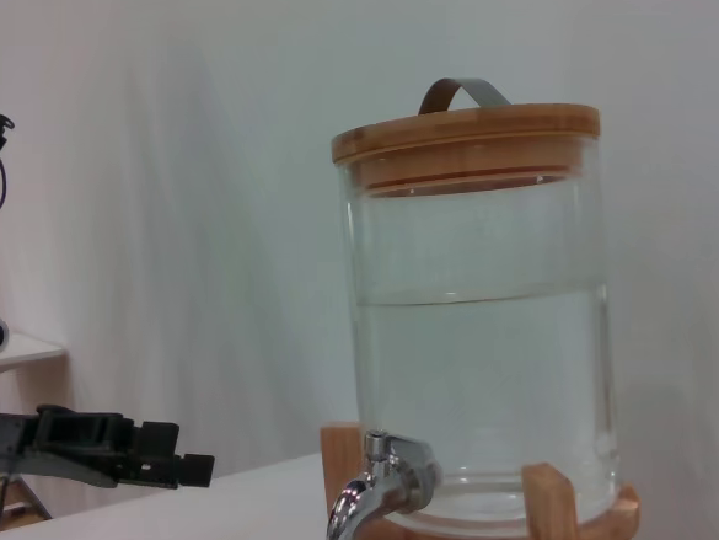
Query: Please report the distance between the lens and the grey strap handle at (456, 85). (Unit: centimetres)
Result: About 42.9 centimetres from the camera.
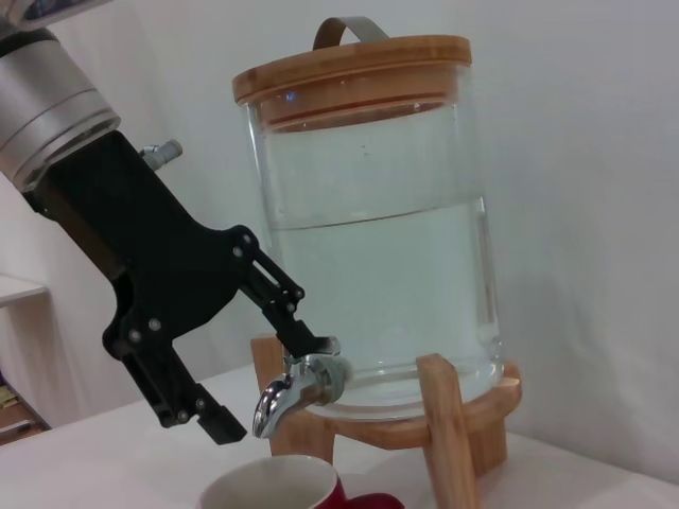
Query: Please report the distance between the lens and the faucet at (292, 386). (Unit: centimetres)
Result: About 38.6 centimetres from the camera.
